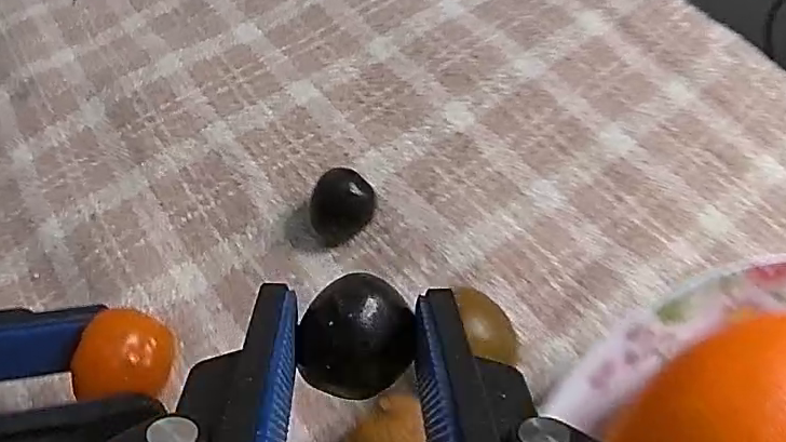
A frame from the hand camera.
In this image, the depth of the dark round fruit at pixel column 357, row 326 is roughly 12 cm.
